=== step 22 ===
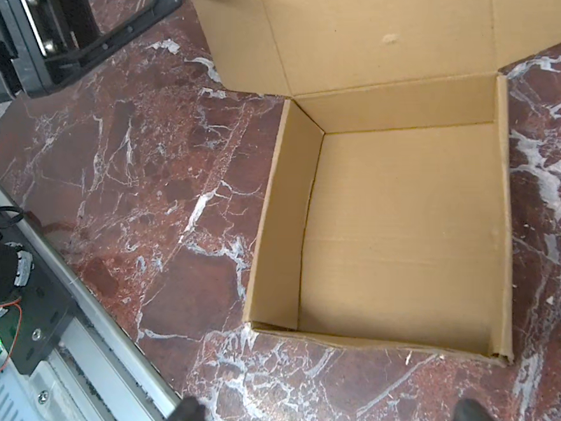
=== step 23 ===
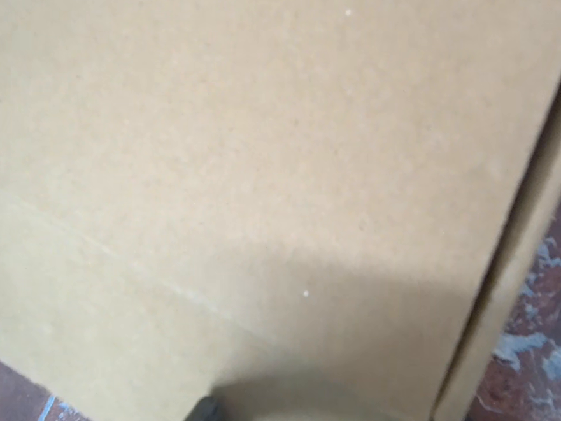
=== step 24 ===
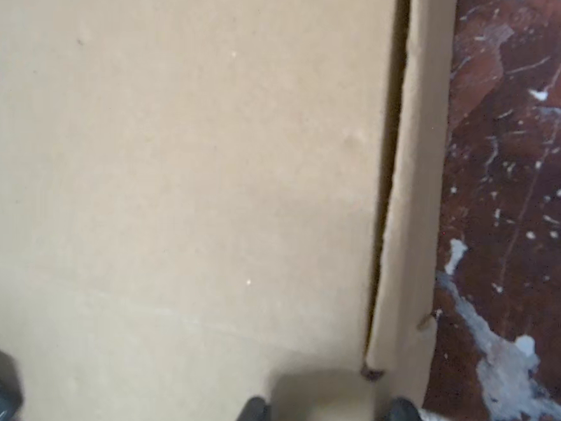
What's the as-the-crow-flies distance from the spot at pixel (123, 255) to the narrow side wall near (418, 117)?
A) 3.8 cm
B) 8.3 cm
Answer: B) 8.3 cm
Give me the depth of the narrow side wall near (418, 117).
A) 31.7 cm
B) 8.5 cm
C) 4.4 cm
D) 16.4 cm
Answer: B) 8.5 cm
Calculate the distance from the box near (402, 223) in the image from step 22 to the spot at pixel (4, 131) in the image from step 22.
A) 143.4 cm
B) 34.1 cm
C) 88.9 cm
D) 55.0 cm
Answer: D) 55.0 cm
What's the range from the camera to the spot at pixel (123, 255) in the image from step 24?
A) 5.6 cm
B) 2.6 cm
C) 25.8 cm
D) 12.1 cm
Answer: D) 12.1 cm
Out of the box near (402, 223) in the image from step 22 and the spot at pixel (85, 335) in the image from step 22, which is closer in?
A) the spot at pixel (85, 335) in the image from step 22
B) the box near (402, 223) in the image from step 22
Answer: B) the box near (402, 223) in the image from step 22
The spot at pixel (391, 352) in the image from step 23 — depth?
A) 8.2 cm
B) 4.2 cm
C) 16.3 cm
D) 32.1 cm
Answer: A) 8.2 cm
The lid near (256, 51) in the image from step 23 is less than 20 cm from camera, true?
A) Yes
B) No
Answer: A) Yes
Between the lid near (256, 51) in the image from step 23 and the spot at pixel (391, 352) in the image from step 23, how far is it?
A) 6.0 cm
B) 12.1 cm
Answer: A) 6.0 cm
